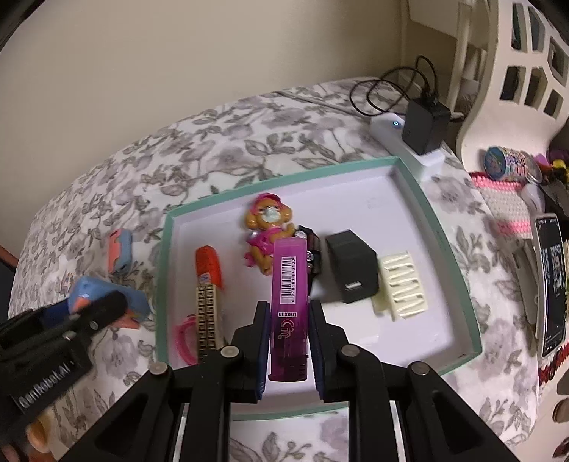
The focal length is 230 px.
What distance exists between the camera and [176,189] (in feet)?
1.05

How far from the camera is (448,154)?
27.3cm

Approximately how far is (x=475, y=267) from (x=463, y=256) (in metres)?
0.02

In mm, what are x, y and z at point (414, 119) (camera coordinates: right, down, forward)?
(149, -132, 217)

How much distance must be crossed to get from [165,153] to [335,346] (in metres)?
0.45

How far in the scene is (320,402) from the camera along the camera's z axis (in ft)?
0.52

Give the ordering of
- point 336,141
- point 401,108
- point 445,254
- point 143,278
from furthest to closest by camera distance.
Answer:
point 401,108 > point 336,141 > point 143,278 > point 445,254

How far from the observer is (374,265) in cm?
16.1

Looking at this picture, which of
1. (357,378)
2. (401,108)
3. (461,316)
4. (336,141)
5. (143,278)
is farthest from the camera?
(401,108)

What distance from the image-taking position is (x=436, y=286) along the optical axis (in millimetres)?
188

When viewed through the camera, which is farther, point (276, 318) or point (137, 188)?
point (137, 188)

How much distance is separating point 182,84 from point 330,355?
55.5 centimetres

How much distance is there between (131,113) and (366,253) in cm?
58.8

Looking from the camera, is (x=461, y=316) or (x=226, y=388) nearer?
(x=226, y=388)

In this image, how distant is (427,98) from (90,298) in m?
0.35

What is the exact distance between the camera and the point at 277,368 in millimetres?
102

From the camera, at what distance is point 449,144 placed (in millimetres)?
302

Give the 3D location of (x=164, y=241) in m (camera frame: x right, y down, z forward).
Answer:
(-0.139, 0.010, 0.245)

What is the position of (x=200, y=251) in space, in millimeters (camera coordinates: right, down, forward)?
(-88, 20, 233)

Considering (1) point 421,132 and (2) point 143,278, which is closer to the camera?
(1) point 421,132

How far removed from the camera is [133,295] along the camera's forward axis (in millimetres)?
144

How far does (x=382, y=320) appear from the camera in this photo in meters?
0.18

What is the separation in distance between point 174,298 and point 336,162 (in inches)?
10.22
